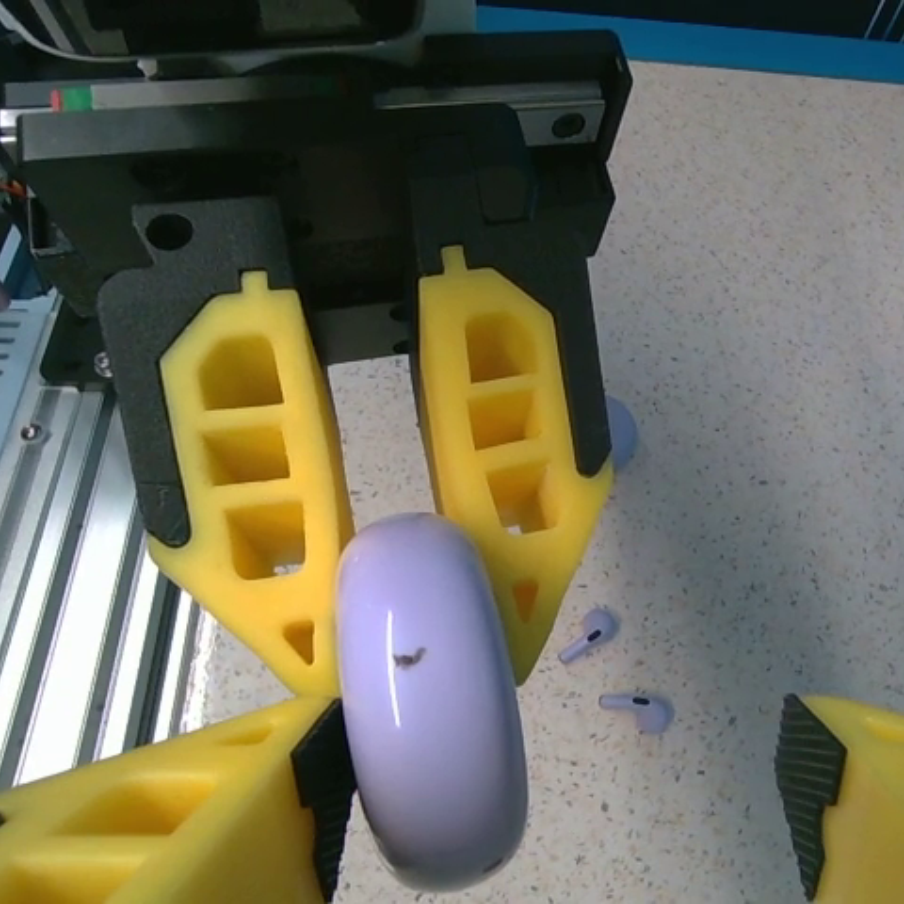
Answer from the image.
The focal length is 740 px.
**Compute the distance along the gripper's forward axis from the finger tips to the small lavender earbud located at (601, 626).
a: 24mm
b: 218mm
c: 50mm
d: 105mm**
b

**Do I correct left or right to get aligned with the small lavender earbud located at (601, 626)?
a: right
b: left**
a

